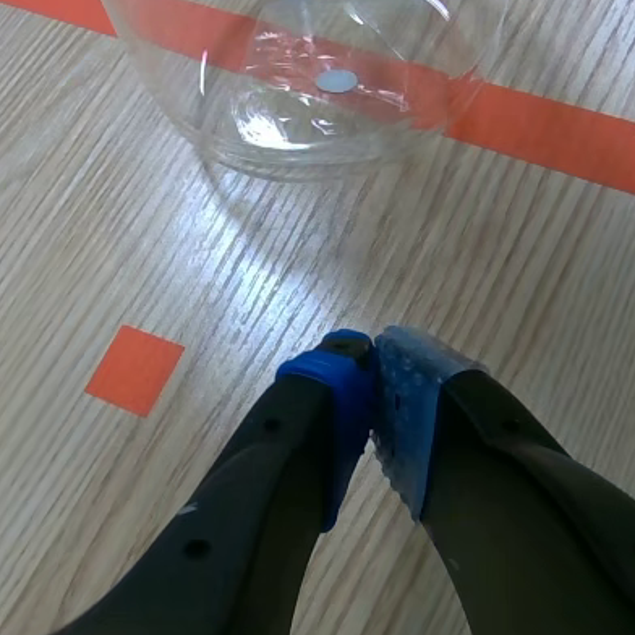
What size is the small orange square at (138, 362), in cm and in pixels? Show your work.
Physical size ~ 2.0 cm
Edge pixels: (115, 405), (153, 336)
Size in pixels = sqrt((153 - 115)**2 + (405 - 336)**2) = 79 px
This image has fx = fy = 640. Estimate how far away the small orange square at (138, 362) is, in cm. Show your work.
Distance = focal length * physical size / size in pixels = 640 * 2.0 / 79 = 16.2 cm
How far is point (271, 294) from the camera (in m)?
0.16
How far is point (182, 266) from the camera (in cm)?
16.7
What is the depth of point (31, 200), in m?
0.19
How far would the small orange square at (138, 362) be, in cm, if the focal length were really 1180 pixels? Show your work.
Distance = focal length * physical size / size in pixels = 1180 * 2.0 / 79 = 29.9 cm
